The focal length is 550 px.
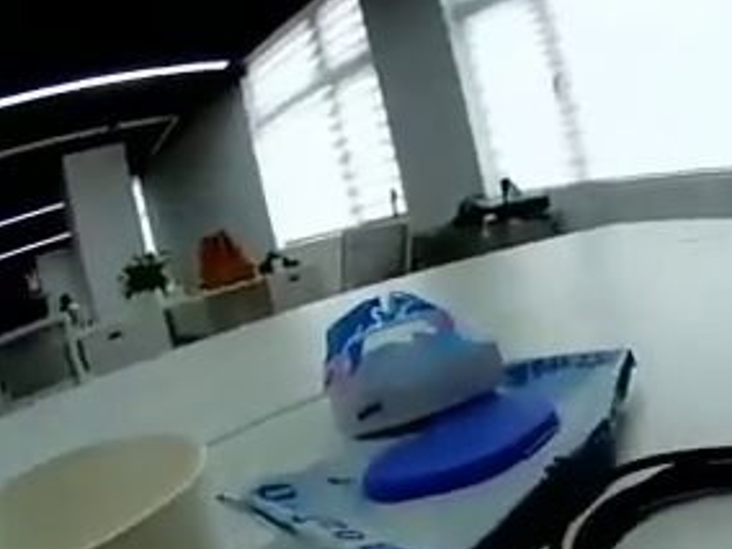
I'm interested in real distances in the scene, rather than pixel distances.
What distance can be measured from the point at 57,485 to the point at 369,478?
13.3 cm

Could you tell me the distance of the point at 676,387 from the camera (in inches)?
11.55

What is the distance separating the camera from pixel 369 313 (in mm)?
366

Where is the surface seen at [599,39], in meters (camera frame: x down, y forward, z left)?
(-1.130, 2.183, -1.017)

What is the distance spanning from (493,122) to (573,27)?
0.683 metres

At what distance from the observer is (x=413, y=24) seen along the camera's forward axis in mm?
2933

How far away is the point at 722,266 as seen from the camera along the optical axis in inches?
26.13

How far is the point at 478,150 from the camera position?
277.9cm

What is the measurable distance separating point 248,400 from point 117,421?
176 mm

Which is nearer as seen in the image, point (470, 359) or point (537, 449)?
point (537, 449)

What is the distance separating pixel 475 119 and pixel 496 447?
2.752m

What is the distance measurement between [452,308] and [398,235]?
6.918 feet

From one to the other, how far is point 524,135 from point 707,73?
992mm

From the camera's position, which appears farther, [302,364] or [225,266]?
[225,266]

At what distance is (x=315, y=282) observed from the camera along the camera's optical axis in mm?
3075

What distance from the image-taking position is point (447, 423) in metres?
0.279

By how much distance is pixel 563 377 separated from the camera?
0.293 m

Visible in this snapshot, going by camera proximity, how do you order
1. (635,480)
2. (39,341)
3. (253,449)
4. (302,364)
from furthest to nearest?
(39,341), (302,364), (253,449), (635,480)

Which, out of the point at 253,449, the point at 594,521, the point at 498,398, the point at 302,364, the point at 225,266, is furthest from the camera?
the point at 225,266

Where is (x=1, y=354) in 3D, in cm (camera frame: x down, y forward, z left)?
(25.5, 200.4, 161.2)

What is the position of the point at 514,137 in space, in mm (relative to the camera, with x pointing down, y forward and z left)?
(-719, 2660, -731)

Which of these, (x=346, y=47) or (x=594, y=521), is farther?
(x=346, y=47)

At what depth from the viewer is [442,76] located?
112.79 inches
